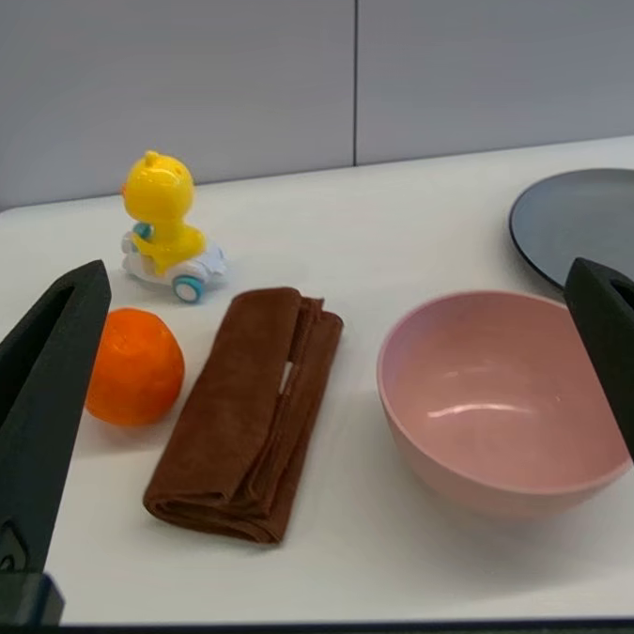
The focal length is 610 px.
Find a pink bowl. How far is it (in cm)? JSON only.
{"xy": [498, 404], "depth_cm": 39.9}
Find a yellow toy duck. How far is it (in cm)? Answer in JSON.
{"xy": [163, 226], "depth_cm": 48.2}
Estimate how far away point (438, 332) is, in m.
0.396
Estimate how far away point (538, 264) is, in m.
0.505
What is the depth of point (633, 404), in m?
0.098
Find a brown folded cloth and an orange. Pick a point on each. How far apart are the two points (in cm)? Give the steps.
Brown folded cloth: pixel (243, 418), depth ≈ 37.8 cm
Orange: pixel (134, 368), depth ≈ 38.0 cm
Offset in the image plane ≈ 7.5 cm
Depth offset = 38.0 − 37.8 = 0.2 cm
Distance = √(offset in the image plane² + depth offset²) = √(7.5² + 0.2²) = 7.5 cm
